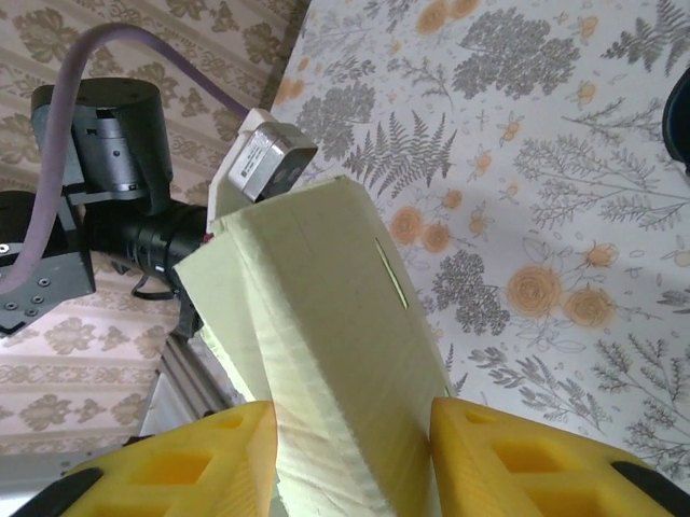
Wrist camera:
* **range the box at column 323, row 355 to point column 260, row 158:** 17 cm
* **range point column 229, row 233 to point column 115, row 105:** 19 cm
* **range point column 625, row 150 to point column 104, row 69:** 65 cm
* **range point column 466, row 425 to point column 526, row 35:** 41 cm
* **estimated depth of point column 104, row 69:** 59 cm
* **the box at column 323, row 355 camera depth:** 8 cm
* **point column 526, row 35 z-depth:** 38 cm
